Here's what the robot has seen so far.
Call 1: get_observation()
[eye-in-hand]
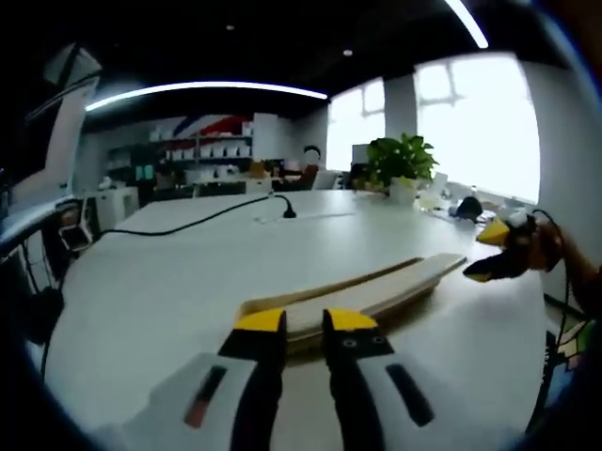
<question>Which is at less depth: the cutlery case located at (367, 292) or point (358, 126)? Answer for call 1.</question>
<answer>cutlery case located at (367, 292)</answer>
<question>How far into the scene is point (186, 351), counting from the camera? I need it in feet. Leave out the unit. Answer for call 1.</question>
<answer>0.4</answer>
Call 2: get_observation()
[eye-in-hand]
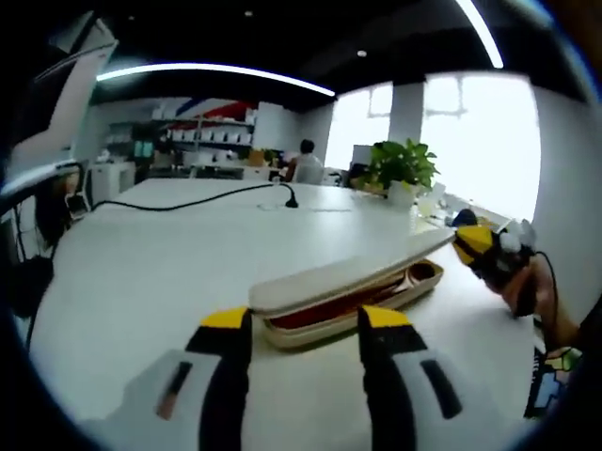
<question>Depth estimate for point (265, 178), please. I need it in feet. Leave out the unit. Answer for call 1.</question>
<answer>9.4</answer>
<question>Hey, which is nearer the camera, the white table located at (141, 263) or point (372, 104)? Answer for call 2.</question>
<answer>white table located at (141, 263)</answer>
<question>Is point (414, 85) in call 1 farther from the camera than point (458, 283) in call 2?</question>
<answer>yes</answer>
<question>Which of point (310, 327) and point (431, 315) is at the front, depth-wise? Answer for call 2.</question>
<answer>point (310, 327)</answer>
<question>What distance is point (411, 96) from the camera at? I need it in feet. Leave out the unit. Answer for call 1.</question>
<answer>6.9</answer>
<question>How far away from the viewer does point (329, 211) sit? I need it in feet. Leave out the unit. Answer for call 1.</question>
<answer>2.1</answer>
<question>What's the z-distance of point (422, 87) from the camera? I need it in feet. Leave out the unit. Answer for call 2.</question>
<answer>6.5</answer>
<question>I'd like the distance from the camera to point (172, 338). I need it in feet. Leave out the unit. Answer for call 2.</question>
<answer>0.3</answer>
